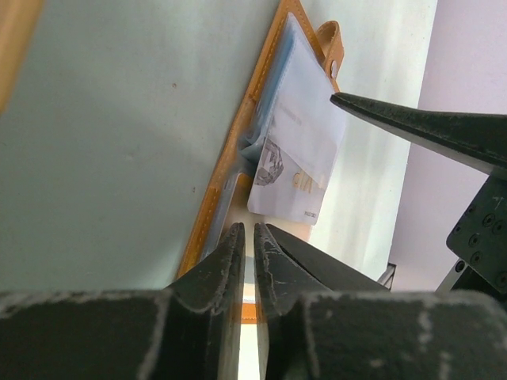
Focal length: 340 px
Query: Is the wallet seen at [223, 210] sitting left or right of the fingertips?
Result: left
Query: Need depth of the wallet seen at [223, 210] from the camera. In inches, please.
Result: 5.9 in
